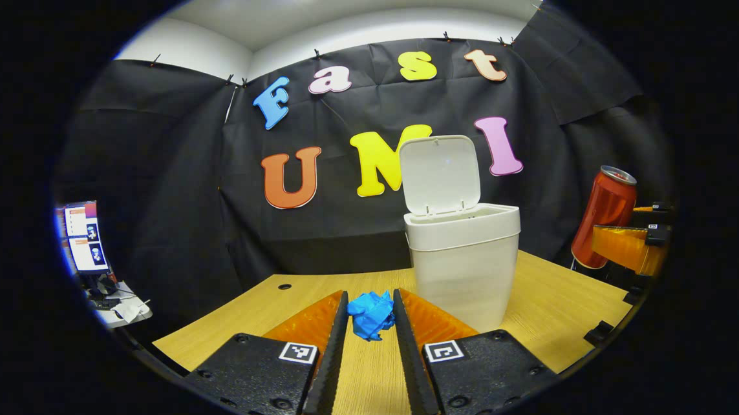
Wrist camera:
Need depth of the garbage bin at (462, 263) from the camera.
A) 885mm B) 255mm C) 475mm
B
In terms of depth, which comes first from the camera: the blue crumpled paper at (371, 315) or the spot at pixel (236, 113)?
A) the blue crumpled paper at (371, 315) B) the spot at pixel (236, 113)
A
Can you tell me which is farther away, the spot at pixel (360, 230) or the spot at pixel (432, 319)?
A) the spot at pixel (360, 230) B) the spot at pixel (432, 319)
A
